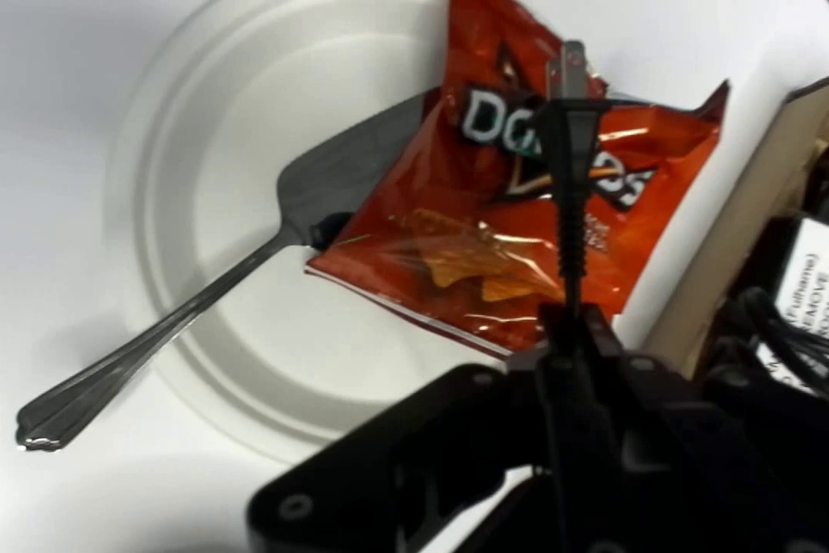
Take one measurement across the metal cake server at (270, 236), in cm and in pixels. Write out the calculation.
Real span: about 21.0 cm
Endpoints: (37, 450), (431, 90)
Apparent span = sqrt((431 - 37)^2 + (450 - 90)^2) = 534 px
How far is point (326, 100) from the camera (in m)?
0.250
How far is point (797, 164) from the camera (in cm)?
25.2
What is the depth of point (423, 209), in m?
0.218
